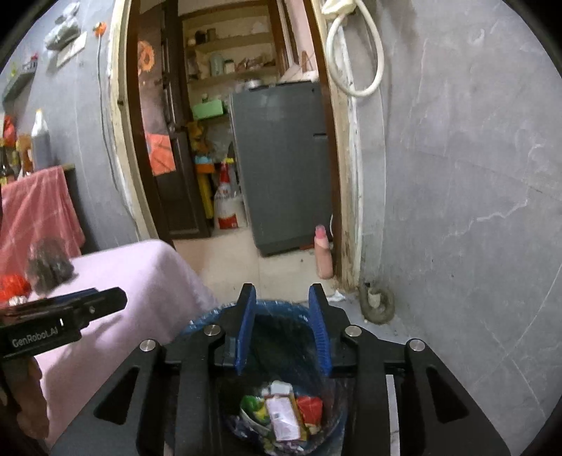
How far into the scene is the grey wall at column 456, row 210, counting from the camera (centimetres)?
Maybe 35 cm.
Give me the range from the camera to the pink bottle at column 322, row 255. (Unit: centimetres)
Estimated at 89 cm.
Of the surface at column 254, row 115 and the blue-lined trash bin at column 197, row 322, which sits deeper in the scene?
The surface at column 254, row 115 is the farther one.
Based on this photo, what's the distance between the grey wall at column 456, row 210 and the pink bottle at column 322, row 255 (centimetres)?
Close to 60 cm.
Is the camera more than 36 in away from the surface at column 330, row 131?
no
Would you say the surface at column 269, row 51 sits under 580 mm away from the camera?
no
